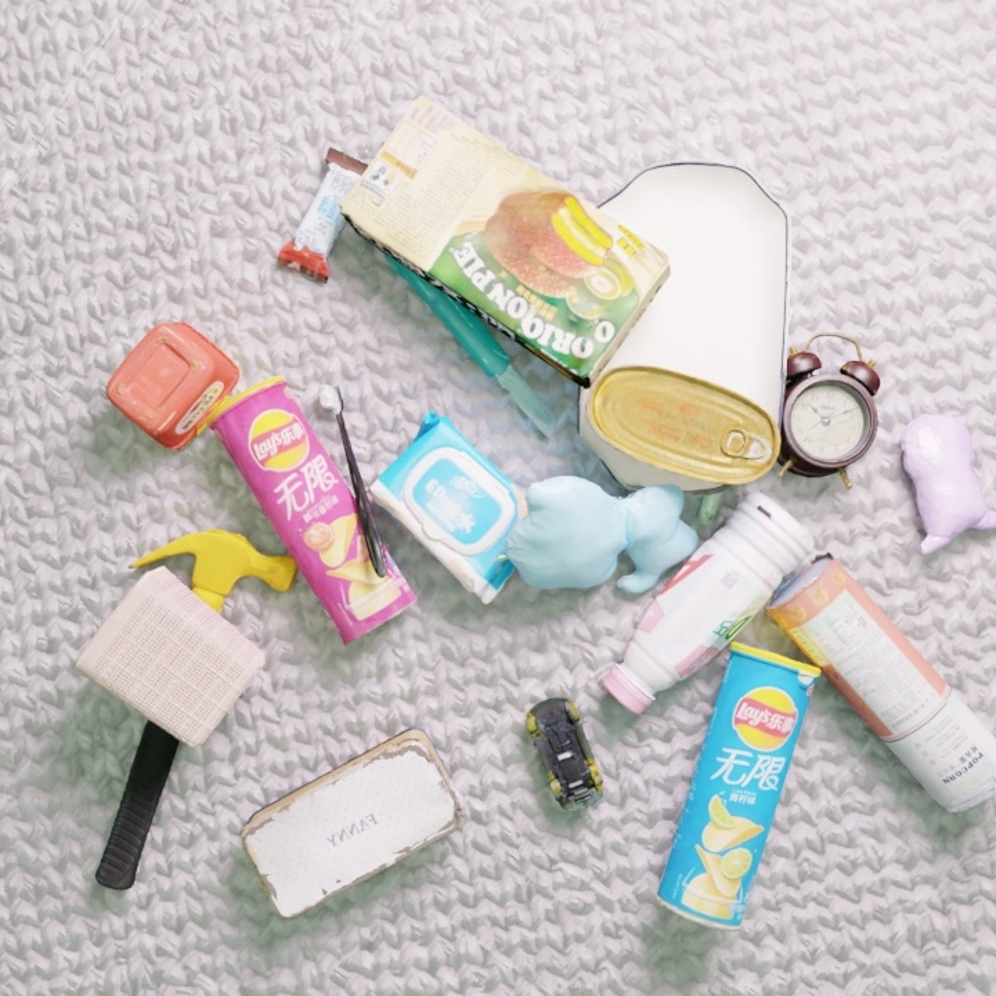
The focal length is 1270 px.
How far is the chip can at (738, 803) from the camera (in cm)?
98.6
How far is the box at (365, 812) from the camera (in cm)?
101.2
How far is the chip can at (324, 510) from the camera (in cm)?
100.7
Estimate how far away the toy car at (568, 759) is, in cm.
102.0
